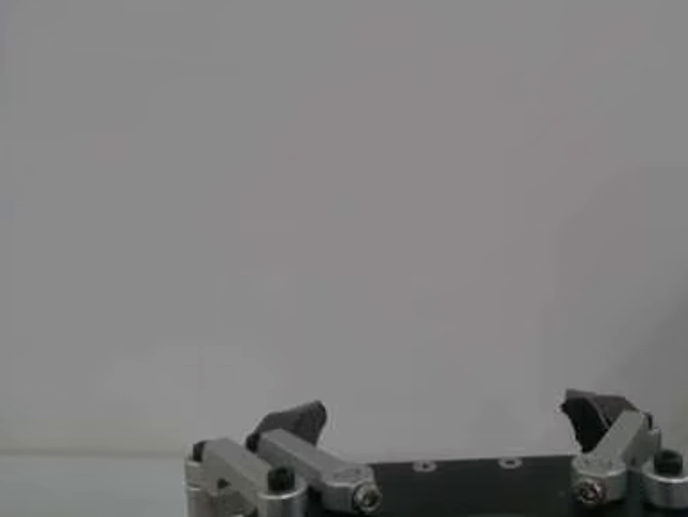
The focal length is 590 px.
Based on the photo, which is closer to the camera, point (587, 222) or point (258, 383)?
point (587, 222)

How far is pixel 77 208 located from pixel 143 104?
116mm

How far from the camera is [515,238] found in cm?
55.5

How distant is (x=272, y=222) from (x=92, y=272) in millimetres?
180

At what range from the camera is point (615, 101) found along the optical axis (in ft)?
1.74

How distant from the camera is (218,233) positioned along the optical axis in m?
0.58

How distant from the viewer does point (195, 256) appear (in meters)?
0.59

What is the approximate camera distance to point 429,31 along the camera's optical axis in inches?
21.17

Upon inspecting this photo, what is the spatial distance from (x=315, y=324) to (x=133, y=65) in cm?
29.0

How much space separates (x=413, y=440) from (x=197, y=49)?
0.43 m

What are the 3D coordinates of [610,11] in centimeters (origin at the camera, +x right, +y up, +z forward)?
(24.5, 22.7, 52.0)

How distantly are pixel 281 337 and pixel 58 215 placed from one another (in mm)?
237

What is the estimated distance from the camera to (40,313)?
1.991 feet

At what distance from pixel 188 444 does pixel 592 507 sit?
536mm

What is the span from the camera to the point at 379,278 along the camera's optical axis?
572 millimetres

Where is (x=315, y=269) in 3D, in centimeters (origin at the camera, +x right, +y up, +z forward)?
(-2.5, -1.1, 57.7)

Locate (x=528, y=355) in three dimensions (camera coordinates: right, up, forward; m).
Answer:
(0.183, -0.096, 0.569)

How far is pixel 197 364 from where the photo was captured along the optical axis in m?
0.60

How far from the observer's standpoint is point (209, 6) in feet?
1.82

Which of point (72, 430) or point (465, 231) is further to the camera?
point (72, 430)

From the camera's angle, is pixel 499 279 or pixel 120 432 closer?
pixel 499 279
